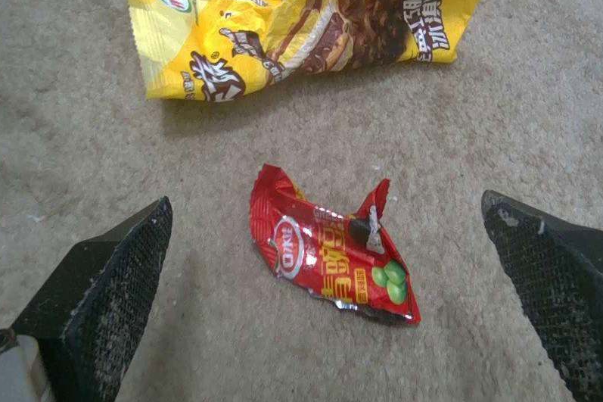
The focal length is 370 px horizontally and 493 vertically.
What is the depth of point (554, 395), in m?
0.150
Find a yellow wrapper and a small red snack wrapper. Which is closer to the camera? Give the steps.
Yellow wrapper: at (309, 23), depth: about 18.7 cm
Small red snack wrapper: at (331, 258), depth: about 14.6 cm
Depths: 14.6 < 18.7
Closer: small red snack wrapper
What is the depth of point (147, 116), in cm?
16.8
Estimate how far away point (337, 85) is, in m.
0.203
